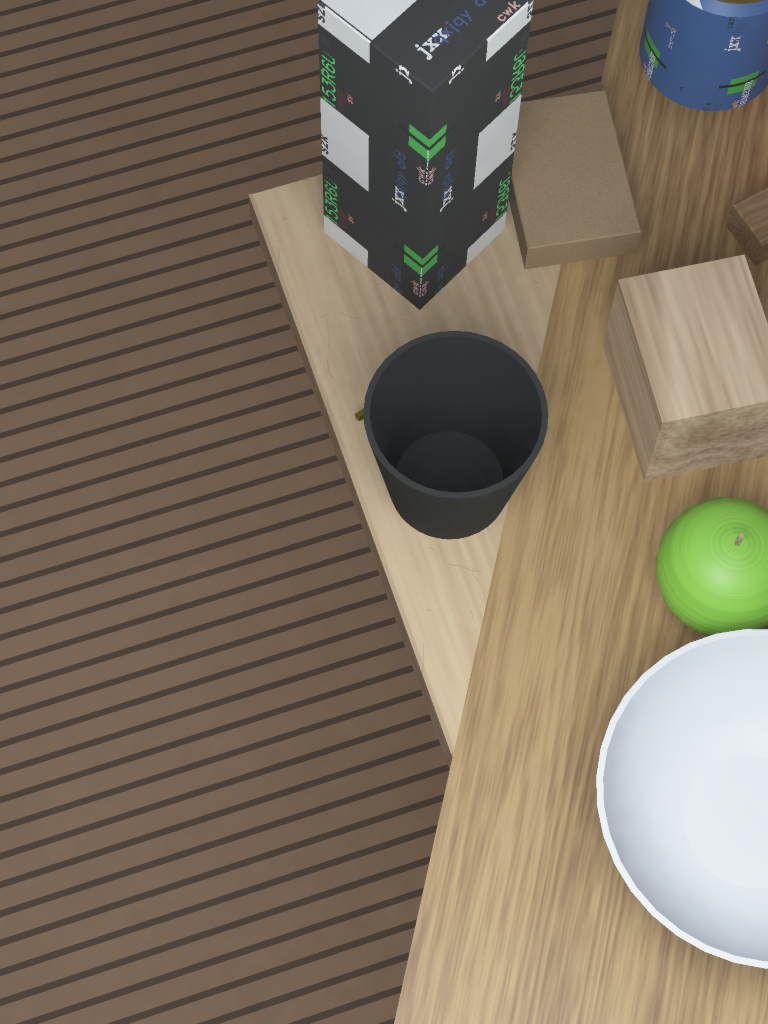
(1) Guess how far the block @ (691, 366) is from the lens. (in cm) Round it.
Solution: 101 cm
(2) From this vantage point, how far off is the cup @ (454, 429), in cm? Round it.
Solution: 107 cm
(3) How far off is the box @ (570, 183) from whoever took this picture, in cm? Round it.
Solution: 110 cm
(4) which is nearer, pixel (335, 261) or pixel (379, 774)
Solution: Pixel (335, 261)
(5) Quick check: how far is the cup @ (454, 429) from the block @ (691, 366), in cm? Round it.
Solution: 13 cm
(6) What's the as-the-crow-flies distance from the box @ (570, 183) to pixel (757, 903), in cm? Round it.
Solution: 38 cm
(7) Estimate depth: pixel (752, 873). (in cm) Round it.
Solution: 98 cm
